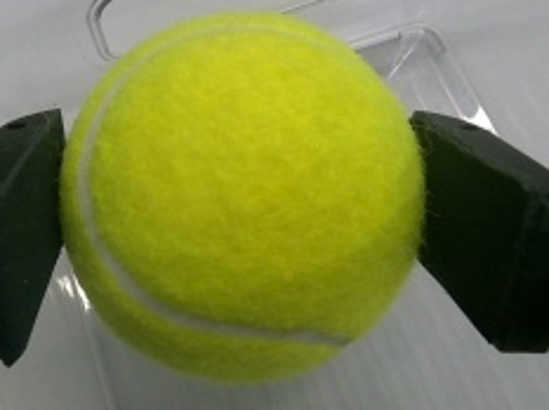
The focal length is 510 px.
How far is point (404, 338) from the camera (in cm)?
15.2
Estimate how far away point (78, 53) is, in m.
0.183
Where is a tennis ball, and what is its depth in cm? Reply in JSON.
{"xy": [241, 180], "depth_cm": 8.3}
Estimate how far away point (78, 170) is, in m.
0.095
